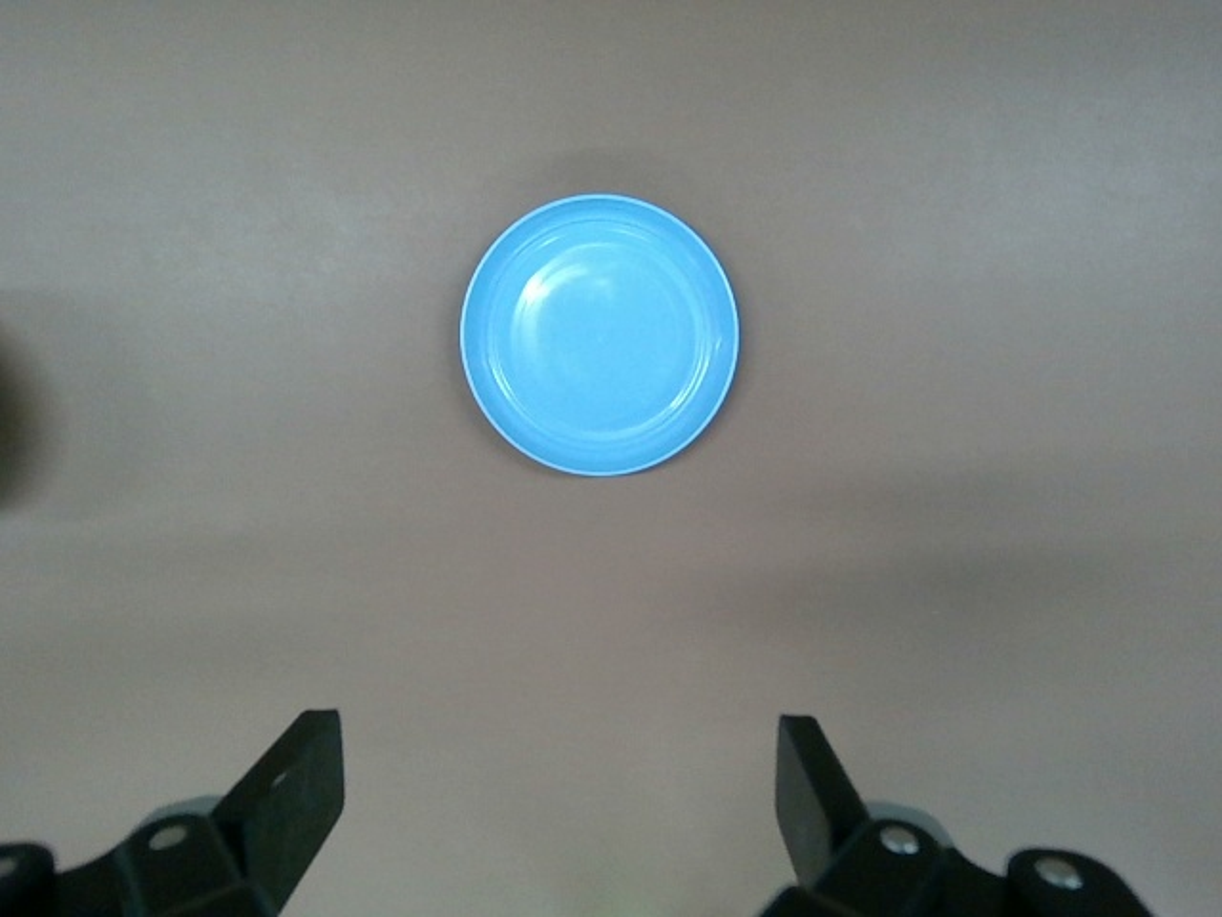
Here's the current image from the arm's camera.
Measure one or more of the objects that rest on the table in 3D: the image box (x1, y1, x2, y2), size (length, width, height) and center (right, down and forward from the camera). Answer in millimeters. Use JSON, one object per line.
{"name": "blue plate", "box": [460, 195, 739, 476], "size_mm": [193, 191, 18], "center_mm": [-9, -88, 536]}

